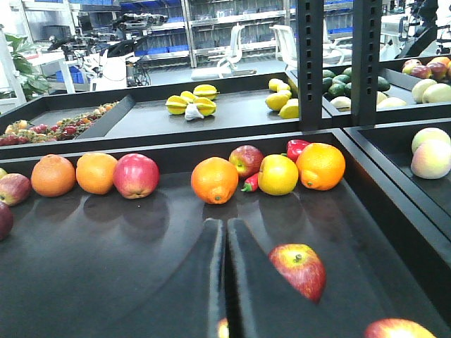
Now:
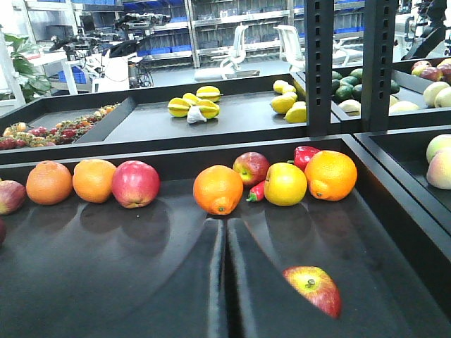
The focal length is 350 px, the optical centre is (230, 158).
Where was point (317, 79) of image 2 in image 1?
[308, 76]
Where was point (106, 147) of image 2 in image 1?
[107, 142]
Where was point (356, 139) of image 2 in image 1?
[346, 133]
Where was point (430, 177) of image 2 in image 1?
[414, 167]
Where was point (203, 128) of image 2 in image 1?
[200, 124]
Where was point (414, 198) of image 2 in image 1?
[396, 185]
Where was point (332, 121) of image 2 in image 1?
[323, 116]
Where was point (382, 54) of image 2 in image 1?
[369, 52]
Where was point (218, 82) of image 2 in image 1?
[215, 81]
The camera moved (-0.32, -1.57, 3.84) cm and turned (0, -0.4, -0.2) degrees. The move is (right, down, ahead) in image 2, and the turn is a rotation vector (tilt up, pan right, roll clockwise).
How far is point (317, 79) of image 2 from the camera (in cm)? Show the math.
In image 1: (308, 76)
Lens distortion: small
Without the rotation = (308, 76) rotated by (0, 0.4, 0.2) degrees = (311, 76)
Parallax in x = 311 - 317 = -6 px, too small to triangulate
Estimated depth ≈ 77.1 cm
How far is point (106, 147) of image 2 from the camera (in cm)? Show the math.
In image 1: (107, 142)
Lens distortion: small
Without the rotation = (107, 142) rotated by (0, 0.4, 0.2) degrees = (110, 142)
Parallax in y = 142 - 147 = -5 px, too small to triangulate
Estimated depth ≈ 92.7 cm
